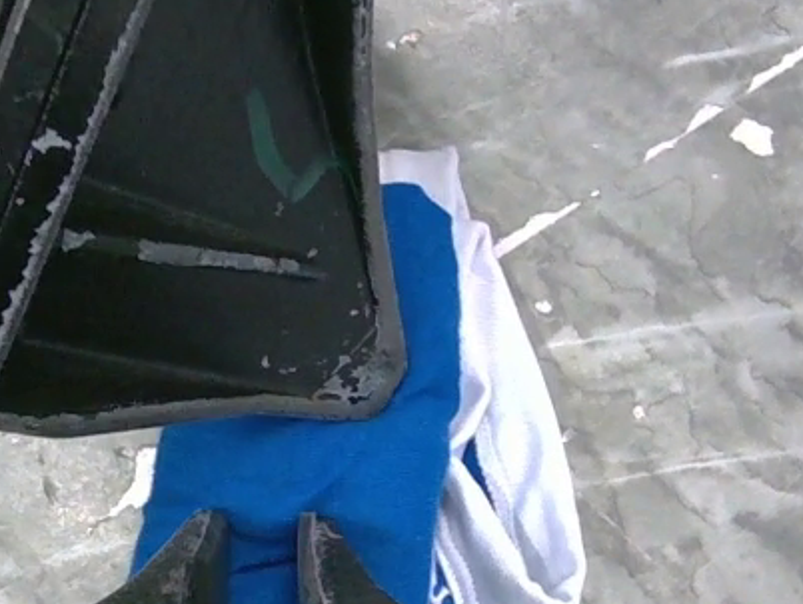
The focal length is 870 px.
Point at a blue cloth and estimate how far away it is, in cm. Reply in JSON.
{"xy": [262, 469], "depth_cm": 15.1}
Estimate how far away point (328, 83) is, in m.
0.103
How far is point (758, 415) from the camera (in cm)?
17.5
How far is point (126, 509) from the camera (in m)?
0.189
